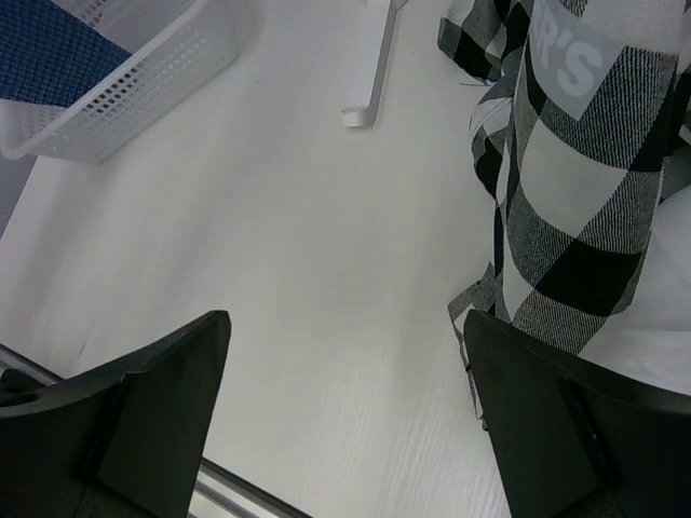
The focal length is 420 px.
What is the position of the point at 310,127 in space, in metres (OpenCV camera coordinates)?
(-0.044, -0.153, 0.476)

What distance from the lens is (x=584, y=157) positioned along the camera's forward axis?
14.5 centimetres

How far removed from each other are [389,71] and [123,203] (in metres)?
0.389

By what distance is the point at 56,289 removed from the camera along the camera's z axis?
57.8 cm

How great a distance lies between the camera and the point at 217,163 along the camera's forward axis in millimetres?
519

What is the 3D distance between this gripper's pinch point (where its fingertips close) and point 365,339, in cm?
24.2

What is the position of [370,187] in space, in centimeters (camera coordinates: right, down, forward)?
(2.1, -7.7, 42.5)

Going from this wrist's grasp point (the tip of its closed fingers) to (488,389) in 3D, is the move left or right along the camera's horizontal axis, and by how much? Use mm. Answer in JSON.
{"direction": "right", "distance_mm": 43}

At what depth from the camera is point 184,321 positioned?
474 mm

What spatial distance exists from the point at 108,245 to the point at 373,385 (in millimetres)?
411

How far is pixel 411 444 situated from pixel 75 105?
0.518 m

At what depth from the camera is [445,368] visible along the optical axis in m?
0.351

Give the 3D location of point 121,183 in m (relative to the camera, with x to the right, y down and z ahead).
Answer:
(-0.317, -0.111, 0.582)

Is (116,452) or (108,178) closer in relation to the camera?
(116,452)

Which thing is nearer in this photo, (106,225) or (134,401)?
(134,401)

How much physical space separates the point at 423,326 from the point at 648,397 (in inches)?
11.75

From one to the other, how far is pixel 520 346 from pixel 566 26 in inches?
3.90

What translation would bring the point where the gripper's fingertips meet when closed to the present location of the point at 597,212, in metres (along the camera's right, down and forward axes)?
(0.094, -0.039, 0.007)

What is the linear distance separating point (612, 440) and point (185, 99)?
2.058 ft

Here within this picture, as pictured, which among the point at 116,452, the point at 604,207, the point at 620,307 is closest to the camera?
the point at 116,452

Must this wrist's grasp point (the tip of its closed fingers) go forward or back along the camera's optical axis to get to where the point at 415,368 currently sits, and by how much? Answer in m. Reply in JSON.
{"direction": "forward", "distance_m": 0.212}

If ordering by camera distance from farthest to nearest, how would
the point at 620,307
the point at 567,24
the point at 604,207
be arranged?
the point at 620,307
the point at 604,207
the point at 567,24

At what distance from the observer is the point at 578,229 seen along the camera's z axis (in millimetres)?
166

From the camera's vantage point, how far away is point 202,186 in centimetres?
51.9

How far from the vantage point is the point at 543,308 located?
0.201 metres

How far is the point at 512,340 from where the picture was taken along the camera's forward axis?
4.26 inches

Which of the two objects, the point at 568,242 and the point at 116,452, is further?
the point at 568,242
